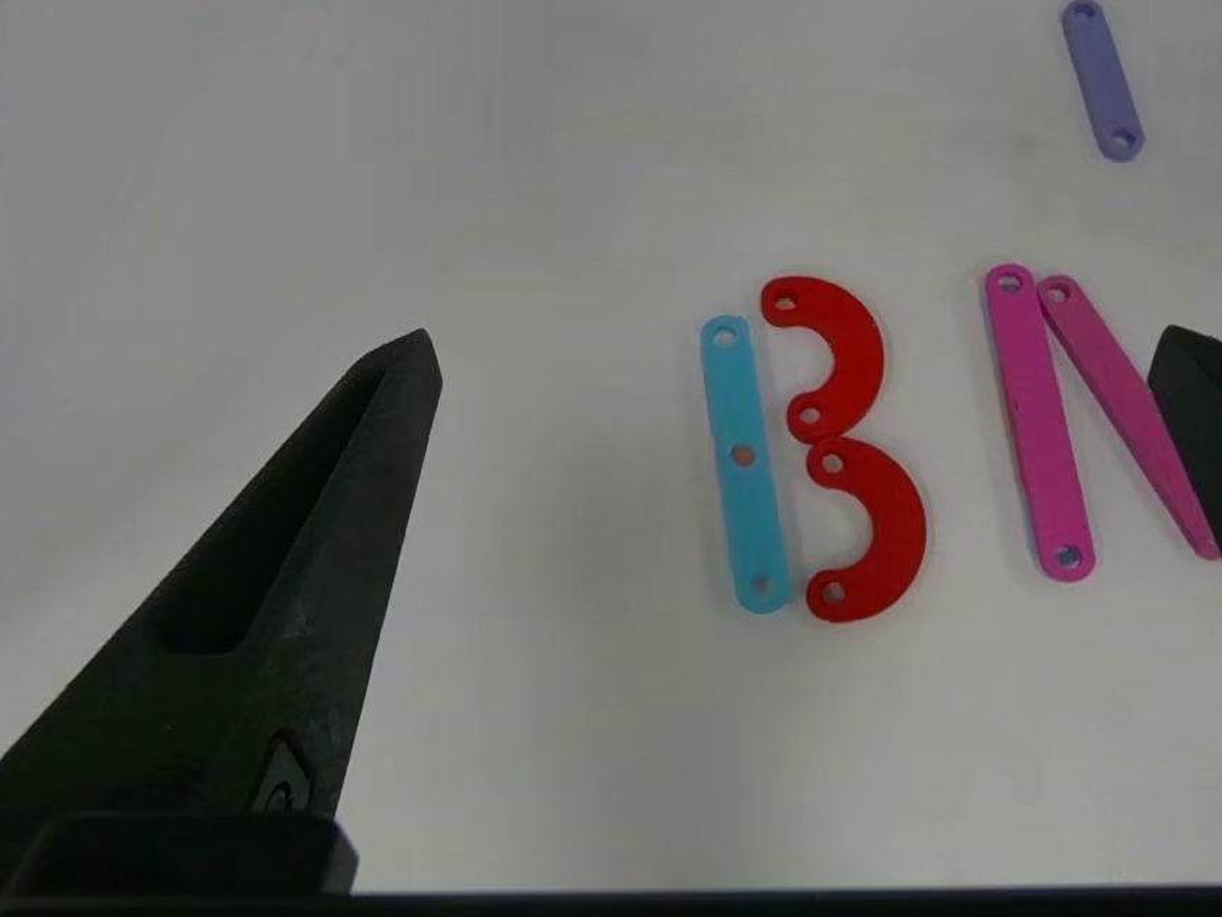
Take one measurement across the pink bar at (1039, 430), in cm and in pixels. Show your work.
Actual size ~ 13.2 cm
Endpoints: (1004, 266), (1072, 580)
Size in the image = sqrt((1072 - 1004)**2 + (580 - 266)**2) = 321 px
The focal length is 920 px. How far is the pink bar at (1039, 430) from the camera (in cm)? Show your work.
Depth = focal length * actual size / size in the image = 920 * 13.2 / 321 = 37.8 cm
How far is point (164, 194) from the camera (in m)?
0.439
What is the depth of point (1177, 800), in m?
0.316
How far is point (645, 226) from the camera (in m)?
0.413
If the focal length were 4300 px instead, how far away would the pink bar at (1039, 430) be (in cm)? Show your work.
Depth = focal length * actual size / size in the image = 4300 * 13.2 / 321 = 176.8 cm
